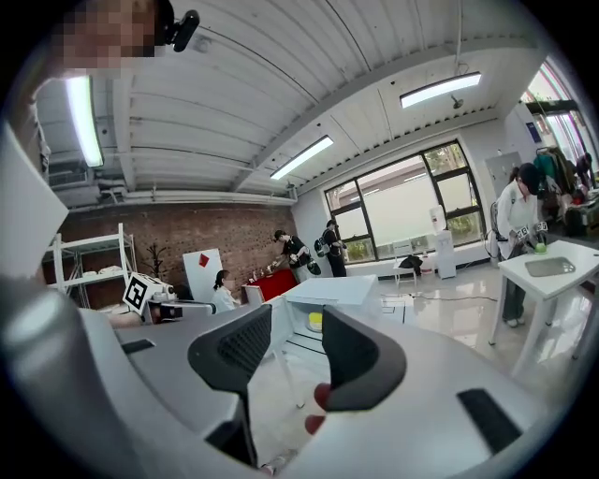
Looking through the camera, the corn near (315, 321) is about 0.69 meters away.
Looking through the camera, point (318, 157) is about 2.71 meters away.
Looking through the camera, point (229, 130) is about 1.47 meters away.
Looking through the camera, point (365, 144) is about 2.43 meters away.
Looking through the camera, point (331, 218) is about 3.83 meters away.
